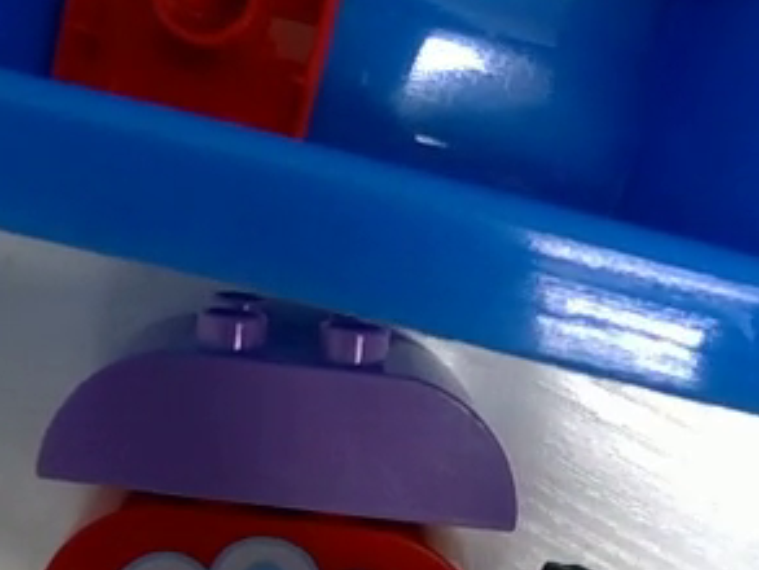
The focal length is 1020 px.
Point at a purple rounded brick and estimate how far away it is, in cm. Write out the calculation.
Pixel: (283, 428)
Edge pixels: (82, 384), (491, 431)
Apparent span = sqrt((491 - 82)^2 + (431 - 384)^2) = 412 px
Physical span ≈ 5.3 cm
Distance from the camera = focal length * physical span / apparent span = 1020 * 5.3 / 412 = 13.1 cm
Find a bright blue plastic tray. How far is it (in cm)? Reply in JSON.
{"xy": [654, 161], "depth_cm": 13.1}
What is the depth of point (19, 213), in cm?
7.2
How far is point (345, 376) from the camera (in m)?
0.13
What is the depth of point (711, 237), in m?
0.11
